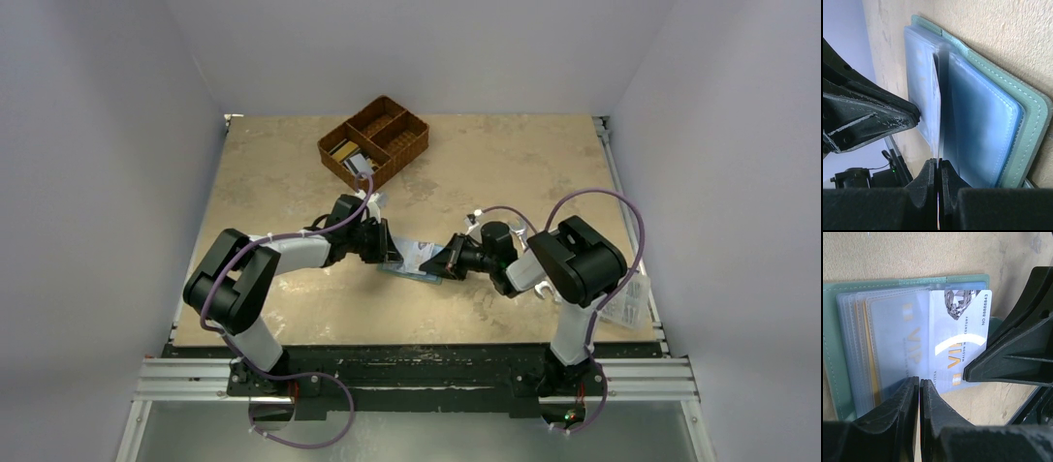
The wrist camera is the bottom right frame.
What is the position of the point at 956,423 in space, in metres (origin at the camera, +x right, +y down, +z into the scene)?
(0.006, 0.027, 0.072)

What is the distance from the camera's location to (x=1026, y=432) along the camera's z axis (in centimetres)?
3.3

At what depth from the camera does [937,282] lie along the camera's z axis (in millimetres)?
169

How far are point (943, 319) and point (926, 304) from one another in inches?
0.69

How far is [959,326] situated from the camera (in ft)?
0.531

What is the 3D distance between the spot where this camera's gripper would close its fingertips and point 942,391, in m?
0.039

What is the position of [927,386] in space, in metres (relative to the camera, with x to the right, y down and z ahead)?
(-0.006, 0.023, 0.121)

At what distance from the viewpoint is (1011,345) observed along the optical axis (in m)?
0.178

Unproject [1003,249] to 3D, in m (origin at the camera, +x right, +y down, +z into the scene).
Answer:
(0.069, -0.103, 0.220)

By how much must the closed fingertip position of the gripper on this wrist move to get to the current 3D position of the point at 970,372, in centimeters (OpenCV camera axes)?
(4.0, -0.4, 2.7)

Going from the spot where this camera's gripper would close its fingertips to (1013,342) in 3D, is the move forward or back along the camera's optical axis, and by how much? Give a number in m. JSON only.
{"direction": "forward", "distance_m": 0.028}

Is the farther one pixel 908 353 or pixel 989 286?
pixel 989 286

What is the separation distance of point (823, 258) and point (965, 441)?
0.398 ft

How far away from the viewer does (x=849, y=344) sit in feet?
0.408

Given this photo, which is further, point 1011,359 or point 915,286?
point 1011,359

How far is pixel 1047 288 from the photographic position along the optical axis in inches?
7.41

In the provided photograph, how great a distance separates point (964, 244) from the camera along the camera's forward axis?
0.180 meters

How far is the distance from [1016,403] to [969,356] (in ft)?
0.705

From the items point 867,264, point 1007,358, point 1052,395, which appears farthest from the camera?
point 1052,395

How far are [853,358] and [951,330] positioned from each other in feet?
0.241

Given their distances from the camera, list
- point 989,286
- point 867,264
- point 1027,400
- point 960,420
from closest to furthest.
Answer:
1. point 960,420
2. point 867,264
3. point 989,286
4. point 1027,400

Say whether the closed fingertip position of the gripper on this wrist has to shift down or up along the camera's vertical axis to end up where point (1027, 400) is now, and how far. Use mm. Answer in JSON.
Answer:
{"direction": "down", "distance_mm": 71}

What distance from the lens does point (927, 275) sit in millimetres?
161

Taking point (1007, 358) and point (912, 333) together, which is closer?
point (912, 333)

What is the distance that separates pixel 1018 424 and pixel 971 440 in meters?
0.379

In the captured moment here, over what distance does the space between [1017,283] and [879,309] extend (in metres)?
0.197

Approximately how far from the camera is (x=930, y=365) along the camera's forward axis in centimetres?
16.3
